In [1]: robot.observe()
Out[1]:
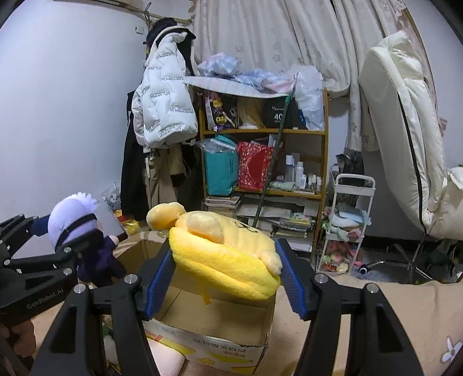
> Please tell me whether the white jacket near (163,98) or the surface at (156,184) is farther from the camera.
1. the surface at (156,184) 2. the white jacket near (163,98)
1.
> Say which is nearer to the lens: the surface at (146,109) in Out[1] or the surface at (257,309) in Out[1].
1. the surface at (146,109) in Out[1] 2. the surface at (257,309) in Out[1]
2.
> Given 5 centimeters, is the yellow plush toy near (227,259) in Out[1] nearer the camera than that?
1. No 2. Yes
1.
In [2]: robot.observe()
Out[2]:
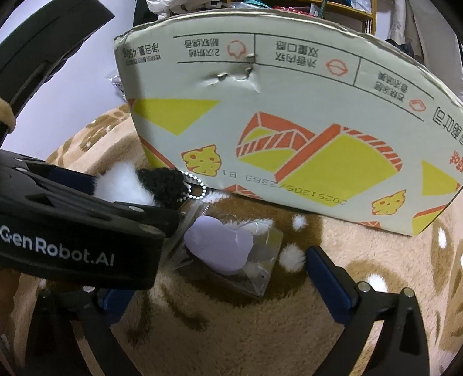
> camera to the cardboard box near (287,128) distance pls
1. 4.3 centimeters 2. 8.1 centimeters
2.
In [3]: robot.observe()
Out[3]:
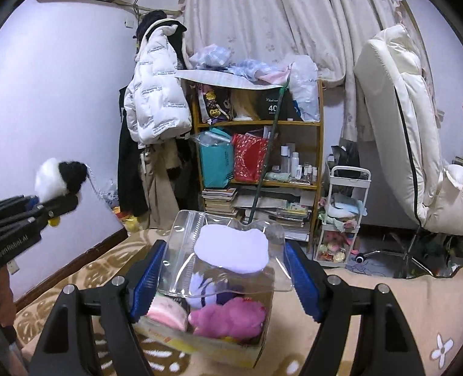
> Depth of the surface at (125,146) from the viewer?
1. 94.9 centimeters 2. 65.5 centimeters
1.
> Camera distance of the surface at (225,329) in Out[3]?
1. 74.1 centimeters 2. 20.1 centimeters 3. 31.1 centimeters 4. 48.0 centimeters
2.
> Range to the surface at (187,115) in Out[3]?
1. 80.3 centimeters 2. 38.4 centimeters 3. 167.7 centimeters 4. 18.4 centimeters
1.
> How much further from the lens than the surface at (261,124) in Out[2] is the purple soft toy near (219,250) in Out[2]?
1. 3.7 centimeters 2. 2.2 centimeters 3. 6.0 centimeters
2.
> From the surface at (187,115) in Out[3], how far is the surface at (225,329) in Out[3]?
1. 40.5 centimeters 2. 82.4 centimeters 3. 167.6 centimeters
2.
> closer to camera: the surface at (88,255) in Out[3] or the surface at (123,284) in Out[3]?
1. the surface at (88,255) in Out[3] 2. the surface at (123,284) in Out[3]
2.
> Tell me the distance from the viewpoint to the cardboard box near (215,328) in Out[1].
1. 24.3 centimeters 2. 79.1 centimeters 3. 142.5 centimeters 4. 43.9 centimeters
1.
